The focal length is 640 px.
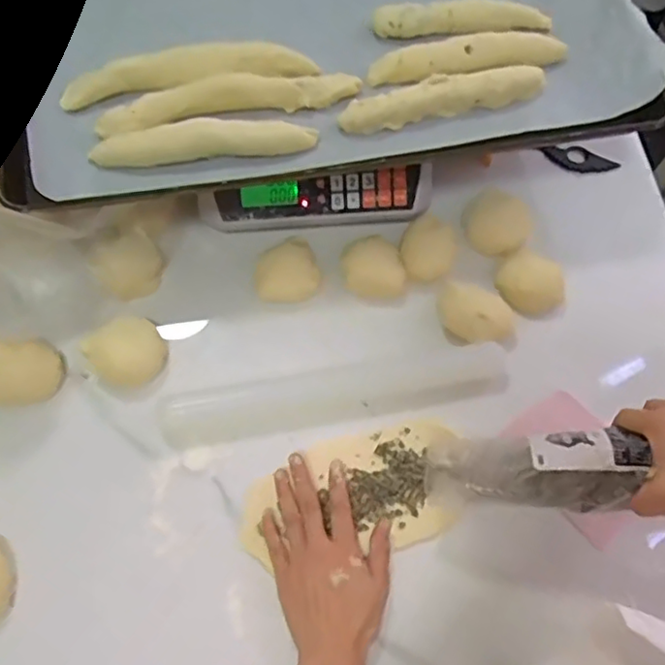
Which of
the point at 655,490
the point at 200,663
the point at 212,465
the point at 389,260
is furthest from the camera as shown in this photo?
the point at 389,260

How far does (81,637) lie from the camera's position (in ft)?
1.671

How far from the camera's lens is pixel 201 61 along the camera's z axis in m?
0.589

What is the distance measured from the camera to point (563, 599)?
0.534 metres

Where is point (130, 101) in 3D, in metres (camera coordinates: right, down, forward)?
(-0.183, -0.209, 0.578)

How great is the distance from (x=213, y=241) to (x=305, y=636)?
0.377 m

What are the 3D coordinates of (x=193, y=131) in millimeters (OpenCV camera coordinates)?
(-121, -175, 556)

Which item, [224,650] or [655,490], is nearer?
[655,490]

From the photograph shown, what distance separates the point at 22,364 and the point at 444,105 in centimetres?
44.7

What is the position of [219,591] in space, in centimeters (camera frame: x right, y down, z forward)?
(-9.4, 21.6, 53.3)

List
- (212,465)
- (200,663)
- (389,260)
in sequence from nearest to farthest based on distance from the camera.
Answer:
(200,663)
(212,465)
(389,260)

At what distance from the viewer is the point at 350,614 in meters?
0.489

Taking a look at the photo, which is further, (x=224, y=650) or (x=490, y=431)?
(x=490, y=431)

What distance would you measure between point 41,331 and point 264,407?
0.219 m

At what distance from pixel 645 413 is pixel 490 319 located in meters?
0.171

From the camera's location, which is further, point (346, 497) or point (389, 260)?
point (389, 260)

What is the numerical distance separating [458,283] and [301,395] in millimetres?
194

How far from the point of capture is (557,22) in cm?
65.2

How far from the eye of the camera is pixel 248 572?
1.767 ft

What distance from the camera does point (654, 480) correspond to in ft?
1.403

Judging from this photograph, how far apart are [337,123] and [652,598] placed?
2.153ft

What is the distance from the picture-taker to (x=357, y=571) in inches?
19.90

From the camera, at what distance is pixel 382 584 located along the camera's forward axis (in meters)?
0.507
